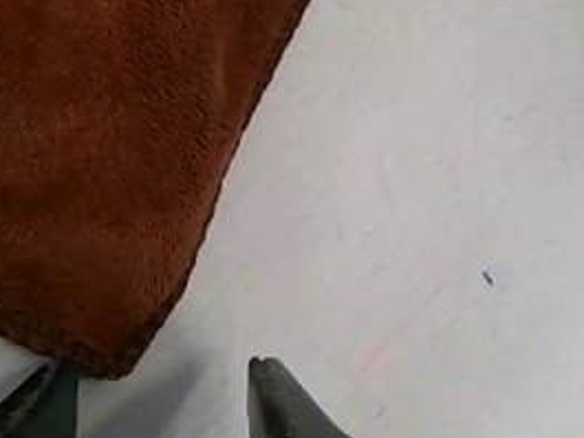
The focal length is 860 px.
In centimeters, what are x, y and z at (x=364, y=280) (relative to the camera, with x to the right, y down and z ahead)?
(1.5, 1.3, 18.5)

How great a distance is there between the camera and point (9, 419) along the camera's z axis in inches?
4.27

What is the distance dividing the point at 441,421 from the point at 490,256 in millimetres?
40

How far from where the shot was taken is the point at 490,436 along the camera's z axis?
0.209m

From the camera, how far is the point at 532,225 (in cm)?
21.1

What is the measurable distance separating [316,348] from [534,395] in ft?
0.222

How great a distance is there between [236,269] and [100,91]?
4.6 cm

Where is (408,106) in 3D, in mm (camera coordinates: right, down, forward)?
(25, -24, 188)

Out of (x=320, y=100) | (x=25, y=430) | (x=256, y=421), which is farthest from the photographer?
(x=320, y=100)

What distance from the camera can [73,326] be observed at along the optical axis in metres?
0.145

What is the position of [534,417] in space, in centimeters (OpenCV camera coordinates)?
(5.9, 4.9, 21.6)

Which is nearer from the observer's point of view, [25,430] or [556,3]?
[25,430]

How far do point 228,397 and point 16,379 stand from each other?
1.68 inches

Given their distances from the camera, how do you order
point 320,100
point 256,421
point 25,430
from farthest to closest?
point 320,100, point 256,421, point 25,430

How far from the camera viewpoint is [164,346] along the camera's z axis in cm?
16.0

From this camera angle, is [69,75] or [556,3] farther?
[556,3]

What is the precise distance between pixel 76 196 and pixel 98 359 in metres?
0.030

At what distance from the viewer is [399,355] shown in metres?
0.191

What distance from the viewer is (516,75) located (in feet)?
0.672

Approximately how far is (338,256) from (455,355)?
0.042m

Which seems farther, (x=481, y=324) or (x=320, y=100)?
(x=481, y=324)

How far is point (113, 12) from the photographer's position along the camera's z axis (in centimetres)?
13.9

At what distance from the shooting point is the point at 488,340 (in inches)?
8.09
